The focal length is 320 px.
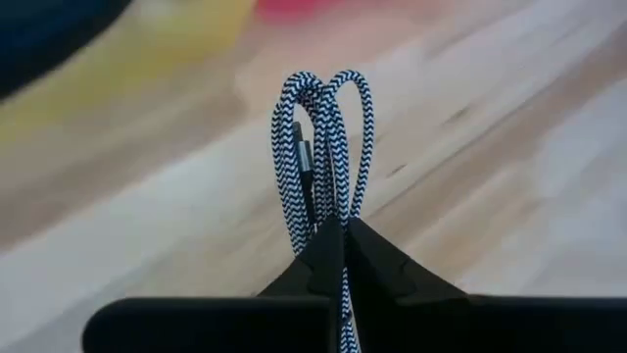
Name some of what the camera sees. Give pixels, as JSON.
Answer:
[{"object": "black-and-white braided USB cable", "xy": [323, 137]}]

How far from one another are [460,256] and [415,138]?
9.5cm

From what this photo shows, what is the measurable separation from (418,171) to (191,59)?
0.579 feet

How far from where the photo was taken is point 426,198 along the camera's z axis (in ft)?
0.777

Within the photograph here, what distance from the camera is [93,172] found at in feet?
0.591

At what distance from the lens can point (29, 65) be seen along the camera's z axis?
0.571 ft

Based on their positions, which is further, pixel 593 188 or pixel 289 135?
pixel 593 188

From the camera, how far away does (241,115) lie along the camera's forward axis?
0.208 metres

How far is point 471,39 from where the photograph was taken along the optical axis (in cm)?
27.1

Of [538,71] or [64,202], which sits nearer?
[64,202]

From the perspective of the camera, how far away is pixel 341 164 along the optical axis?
0.108 m

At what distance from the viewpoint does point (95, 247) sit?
17.5cm

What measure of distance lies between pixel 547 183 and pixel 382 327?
11.03 inches

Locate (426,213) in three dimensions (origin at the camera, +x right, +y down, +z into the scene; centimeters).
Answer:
(8.2, 2.5, 23.5)

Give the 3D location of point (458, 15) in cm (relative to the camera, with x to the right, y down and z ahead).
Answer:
(12.3, -14.1, 27.1)

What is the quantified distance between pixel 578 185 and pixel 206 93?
0.321 metres

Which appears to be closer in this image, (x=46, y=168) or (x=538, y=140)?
(x=46, y=168)

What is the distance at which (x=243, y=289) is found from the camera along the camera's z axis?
193 millimetres
